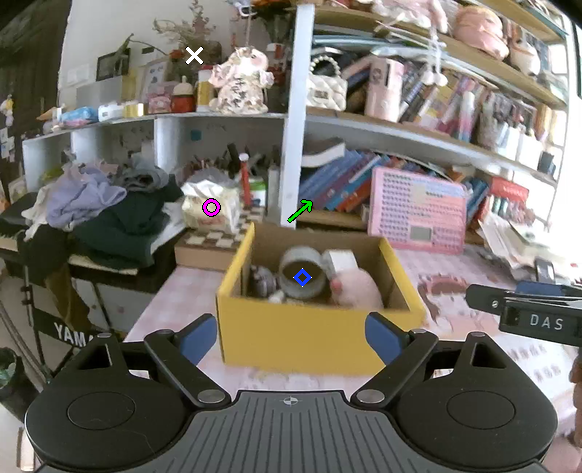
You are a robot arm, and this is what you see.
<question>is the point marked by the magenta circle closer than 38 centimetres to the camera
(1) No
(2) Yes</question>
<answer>(1)</answer>
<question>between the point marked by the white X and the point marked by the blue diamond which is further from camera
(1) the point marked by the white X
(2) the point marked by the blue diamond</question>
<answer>(1)</answer>
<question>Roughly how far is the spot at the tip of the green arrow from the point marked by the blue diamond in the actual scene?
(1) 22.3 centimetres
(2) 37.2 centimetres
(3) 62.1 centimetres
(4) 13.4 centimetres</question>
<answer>(2)</answer>
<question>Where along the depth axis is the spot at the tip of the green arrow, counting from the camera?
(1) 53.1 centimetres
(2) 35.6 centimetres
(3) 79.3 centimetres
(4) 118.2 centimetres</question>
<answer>(3)</answer>
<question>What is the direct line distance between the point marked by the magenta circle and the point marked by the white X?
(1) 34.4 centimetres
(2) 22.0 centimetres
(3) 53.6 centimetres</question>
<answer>(3)</answer>
